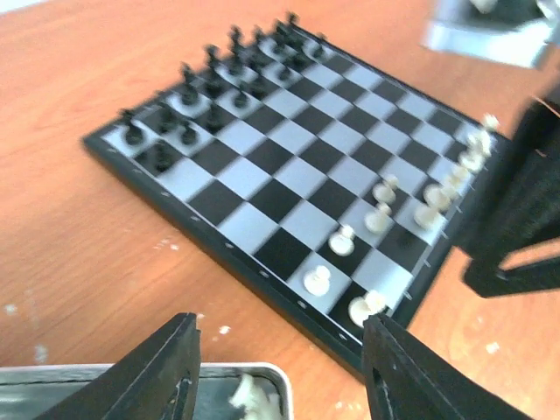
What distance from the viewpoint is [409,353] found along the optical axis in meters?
0.07

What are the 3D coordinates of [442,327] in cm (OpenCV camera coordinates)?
(11.5, 8.2, 23.7)

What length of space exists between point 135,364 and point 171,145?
0.789 feet

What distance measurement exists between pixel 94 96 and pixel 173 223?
172mm

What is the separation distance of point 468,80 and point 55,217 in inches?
18.07

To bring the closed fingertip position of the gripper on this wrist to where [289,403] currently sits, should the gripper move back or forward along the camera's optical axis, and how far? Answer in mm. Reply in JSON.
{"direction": "forward", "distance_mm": 63}

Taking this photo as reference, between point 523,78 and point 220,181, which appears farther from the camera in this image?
point 523,78

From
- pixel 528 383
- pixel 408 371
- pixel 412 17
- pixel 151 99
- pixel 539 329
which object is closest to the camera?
pixel 408 371

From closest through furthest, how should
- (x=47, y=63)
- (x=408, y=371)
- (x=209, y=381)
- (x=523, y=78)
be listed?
(x=408, y=371) → (x=209, y=381) → (x=47, y=63) → (x=523, y=78)

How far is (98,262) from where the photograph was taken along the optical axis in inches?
9.37

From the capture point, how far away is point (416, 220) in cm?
26.1

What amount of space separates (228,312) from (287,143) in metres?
0.15

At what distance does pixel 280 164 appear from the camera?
283mm

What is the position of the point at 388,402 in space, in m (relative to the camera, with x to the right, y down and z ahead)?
(0.026, 0.045, 0.080)

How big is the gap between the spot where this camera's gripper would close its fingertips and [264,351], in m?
0.13

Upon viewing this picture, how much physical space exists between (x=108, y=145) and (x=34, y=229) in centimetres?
8.3

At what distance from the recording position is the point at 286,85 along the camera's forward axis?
13.46 inches

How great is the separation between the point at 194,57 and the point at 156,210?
20.7cm

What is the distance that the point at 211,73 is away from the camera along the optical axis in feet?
1.05

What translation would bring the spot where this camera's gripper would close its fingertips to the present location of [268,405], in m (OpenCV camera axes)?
(-0.006, 0.073, 0.093)

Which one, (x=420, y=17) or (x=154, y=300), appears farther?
(x=420, y=17)

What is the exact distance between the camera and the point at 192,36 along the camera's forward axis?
40.1 centimetres

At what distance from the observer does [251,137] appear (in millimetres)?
297

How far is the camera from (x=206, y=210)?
0.25m

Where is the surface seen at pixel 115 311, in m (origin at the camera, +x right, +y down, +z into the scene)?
(-0.105, 0.066, 0.221)

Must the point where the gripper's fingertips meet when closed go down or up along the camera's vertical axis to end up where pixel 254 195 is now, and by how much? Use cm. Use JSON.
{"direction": "up", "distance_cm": 4.7}

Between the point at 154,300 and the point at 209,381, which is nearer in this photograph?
the point at 209,381
